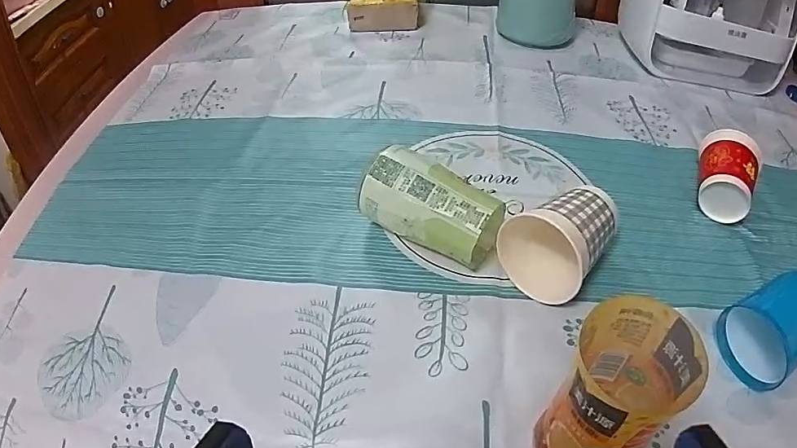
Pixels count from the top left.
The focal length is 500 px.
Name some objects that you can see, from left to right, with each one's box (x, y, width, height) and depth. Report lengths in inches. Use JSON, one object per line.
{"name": "checkered paper cup", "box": [496, 187, 122, 118], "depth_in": 14.2}
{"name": "red paper cup", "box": [698, 130, 63, 94], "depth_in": 17.0}

